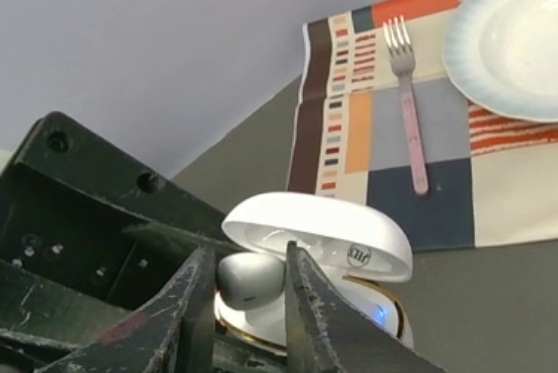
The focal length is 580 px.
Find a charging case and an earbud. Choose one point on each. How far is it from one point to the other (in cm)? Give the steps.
Charging case: at (353, 242), depth ≈ 14.5 cm
Earbud: at (248, 277), depth ≈ 15.3 cm
Offset across the image ≈ 2.8 cm
Depth offset = 15.3 − 14.5 = 0.8 cm
Total distance = √(offset across the image² + depth offset²) = √(2.8² + 0.8²) = 2.9 cm
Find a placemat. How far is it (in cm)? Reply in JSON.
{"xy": [512, 183], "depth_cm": 46.6}
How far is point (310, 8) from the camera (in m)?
0.686
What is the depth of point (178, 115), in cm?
68.5
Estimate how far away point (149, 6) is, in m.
0.597
